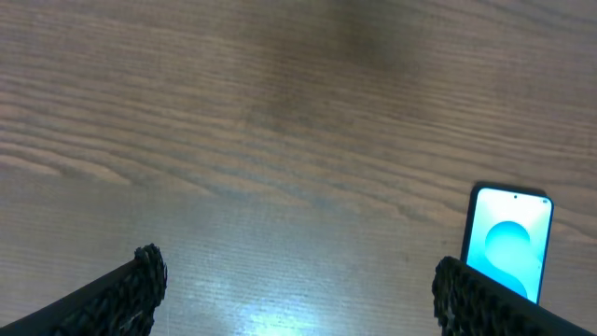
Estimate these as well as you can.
### how far ahead of the gripper tips is the phone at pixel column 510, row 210 along its axis
about 16.0 cm

### How far must the arm move sideways so the gripper is aligned with the phone?
19.2 cm right

